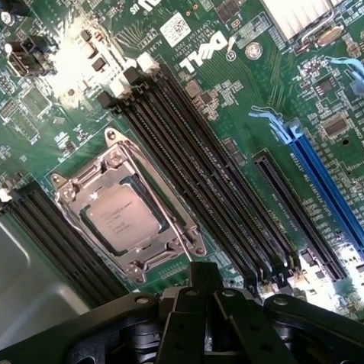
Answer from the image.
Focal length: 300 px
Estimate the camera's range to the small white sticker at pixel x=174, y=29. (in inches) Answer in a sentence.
From the lens, the small white sticker at pixel x=174, y=29 is about 6.0 inches away.
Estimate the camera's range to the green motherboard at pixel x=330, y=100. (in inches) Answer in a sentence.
From the lens, the green motherboard at pixel x=330, y=100 is about 5.8 inches away.
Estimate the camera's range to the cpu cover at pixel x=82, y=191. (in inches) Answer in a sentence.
From the lens, the cpu cover at pixel x=82, y=191 is about 7.8 inches away.
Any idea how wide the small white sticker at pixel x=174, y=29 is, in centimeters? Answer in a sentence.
In reality, the small white sticker at pixel x=174, y=29 is 1.3 centimeters wide.
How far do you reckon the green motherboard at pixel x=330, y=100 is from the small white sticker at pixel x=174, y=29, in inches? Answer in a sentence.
The Euclidean distance from the green motherboard at pixel x=330, y=100 to the small white sticker at pixel x=174, y=29 measures 3.4 inches.
